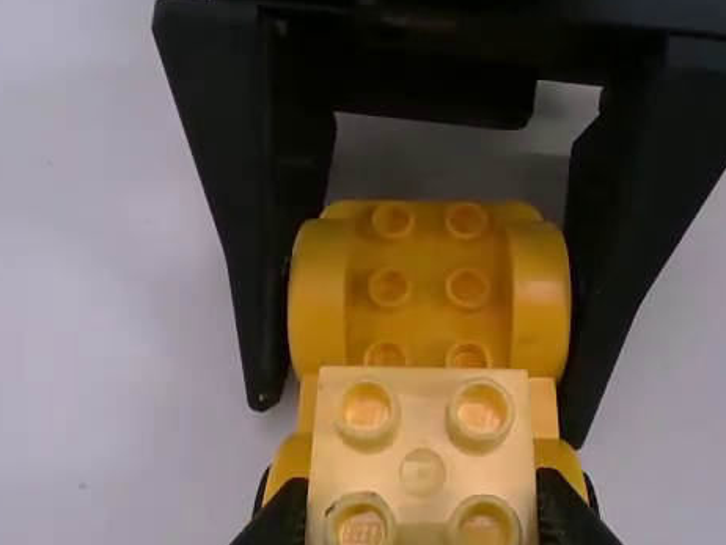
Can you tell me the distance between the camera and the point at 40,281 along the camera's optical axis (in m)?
0.162

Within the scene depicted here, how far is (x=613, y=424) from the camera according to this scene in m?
0.135

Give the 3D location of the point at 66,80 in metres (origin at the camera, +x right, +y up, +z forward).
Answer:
(-0.088, 0.057, 0.192)

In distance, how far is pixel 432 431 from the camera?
89 mm

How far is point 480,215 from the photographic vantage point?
5.19 inches

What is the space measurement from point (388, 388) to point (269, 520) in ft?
0.082

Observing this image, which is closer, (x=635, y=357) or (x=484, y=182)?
(x=635, y=357)

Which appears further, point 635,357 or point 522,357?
point 635,357

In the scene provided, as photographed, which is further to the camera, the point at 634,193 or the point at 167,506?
the point at 167,506

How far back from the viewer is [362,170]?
0.171 meters

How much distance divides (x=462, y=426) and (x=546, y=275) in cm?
4.4

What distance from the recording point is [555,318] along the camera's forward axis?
0.381 feet

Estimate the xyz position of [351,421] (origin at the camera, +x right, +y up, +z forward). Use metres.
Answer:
(-0.002, -0.022, 0.091)

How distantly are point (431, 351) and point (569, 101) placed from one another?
0.097m

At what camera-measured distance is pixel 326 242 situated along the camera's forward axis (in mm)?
125

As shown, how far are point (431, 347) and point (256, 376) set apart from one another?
37 millimetres

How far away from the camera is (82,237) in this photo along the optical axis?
0.549 ft

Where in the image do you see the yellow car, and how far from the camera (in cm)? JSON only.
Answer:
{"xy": [428, 283], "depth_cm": 12.9}
